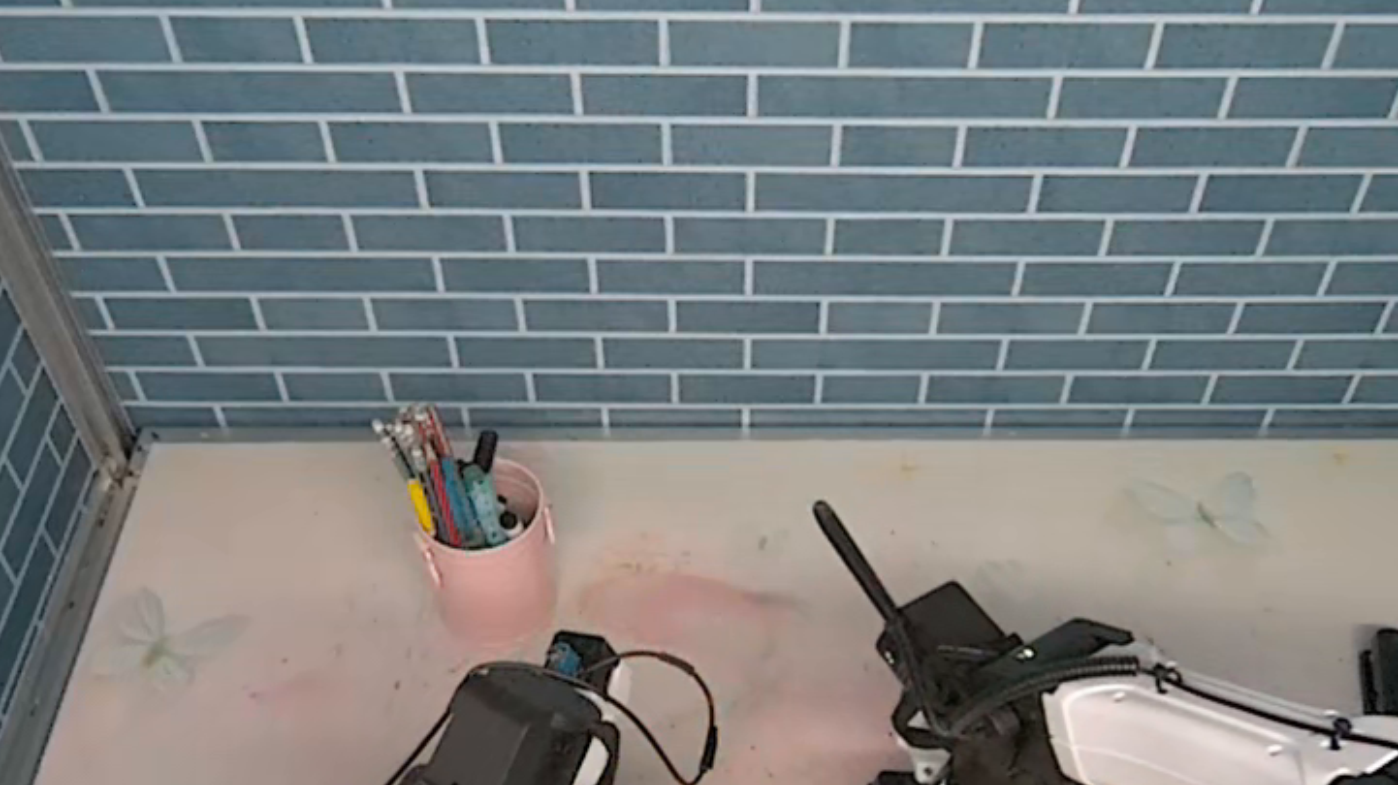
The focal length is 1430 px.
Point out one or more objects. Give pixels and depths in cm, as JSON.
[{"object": "pink pen cup", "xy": [497, 594], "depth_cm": 106.4}]
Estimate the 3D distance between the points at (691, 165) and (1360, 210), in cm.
51.8
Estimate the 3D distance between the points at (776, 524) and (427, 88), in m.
0.429
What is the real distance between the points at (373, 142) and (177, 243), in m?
0.194
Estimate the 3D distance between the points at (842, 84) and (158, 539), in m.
0.658
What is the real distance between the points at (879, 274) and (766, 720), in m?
0.369
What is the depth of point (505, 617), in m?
1.100
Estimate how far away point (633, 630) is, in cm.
111.2
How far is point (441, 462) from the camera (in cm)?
100.4
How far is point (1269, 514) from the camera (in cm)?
119.7
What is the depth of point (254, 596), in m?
1.121
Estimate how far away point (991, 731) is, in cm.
72.6
